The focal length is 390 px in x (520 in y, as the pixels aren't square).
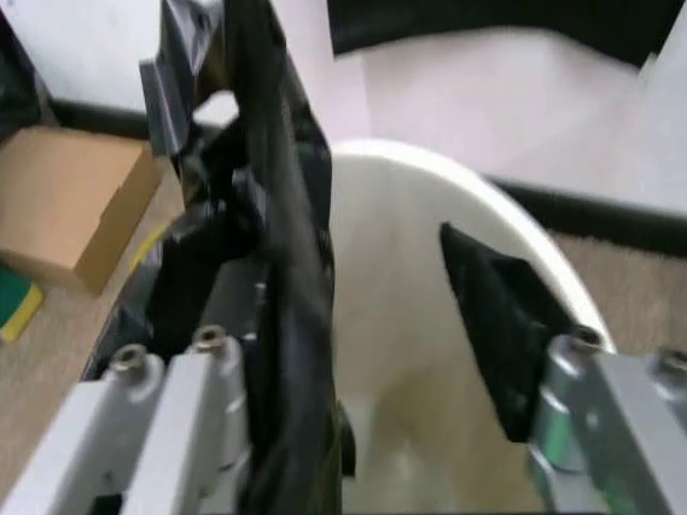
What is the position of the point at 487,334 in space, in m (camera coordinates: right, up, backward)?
(0.041, -0.017, -0.114)

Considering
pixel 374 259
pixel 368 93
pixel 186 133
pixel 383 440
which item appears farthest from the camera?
pixel 368 93

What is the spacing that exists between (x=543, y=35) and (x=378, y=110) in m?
0.20

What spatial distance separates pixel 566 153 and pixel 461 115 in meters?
0.13

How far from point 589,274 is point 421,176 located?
35.7cm

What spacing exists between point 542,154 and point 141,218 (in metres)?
0.59

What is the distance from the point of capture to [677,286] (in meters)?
0.49

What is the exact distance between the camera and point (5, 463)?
0.44 m

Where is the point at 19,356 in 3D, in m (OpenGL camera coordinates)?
(-0.440, -0.101, -0.505)

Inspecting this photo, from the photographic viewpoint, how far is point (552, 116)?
1.491 ft

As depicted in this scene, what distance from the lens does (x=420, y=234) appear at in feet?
0.95

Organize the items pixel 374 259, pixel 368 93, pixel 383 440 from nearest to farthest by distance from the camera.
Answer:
pixel 374 259, pixel 383 440, pixel 368 93

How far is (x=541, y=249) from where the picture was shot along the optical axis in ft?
0.70

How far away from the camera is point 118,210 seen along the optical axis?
0.57m

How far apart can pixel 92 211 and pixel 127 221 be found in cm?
5.0

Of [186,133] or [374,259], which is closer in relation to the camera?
[186,133]

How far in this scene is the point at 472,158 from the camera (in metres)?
0.52

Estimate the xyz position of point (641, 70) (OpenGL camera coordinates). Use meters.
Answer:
(0.294, 0.139, -0.398)

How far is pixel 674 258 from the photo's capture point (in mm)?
503

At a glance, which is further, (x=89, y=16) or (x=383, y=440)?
(x=89, y=16)

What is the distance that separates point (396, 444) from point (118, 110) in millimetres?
638

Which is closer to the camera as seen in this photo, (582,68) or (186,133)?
(186,133)

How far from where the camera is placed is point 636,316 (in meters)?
0.47
